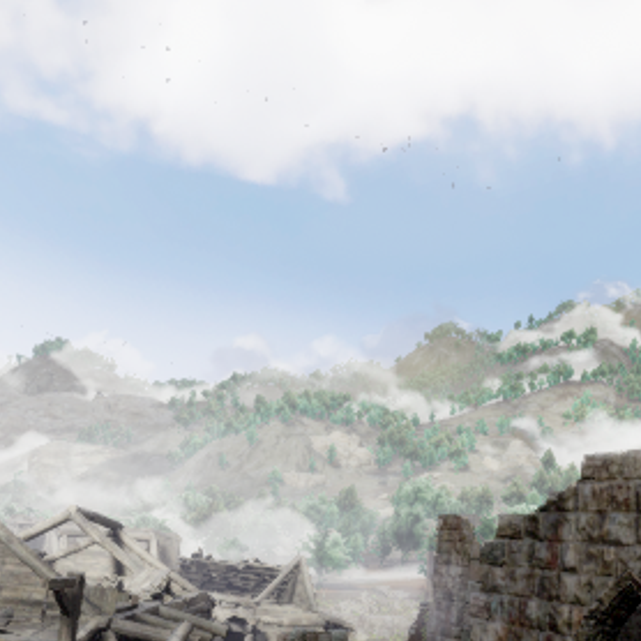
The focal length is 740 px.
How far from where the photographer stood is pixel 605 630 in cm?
979

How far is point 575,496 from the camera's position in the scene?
1085cm

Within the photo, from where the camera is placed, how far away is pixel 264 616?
40703 mm

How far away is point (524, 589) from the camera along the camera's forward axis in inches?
440

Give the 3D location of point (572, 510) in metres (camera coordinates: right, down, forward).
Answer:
(3.95, 3.00, 10.81)

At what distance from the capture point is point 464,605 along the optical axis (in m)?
19.1

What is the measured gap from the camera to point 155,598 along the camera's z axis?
2557 cm

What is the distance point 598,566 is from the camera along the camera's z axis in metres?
10.0

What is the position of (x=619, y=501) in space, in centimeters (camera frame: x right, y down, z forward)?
(439, 267, 1009)

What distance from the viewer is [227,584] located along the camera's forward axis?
157 feet

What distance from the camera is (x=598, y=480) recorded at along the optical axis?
34.6ft
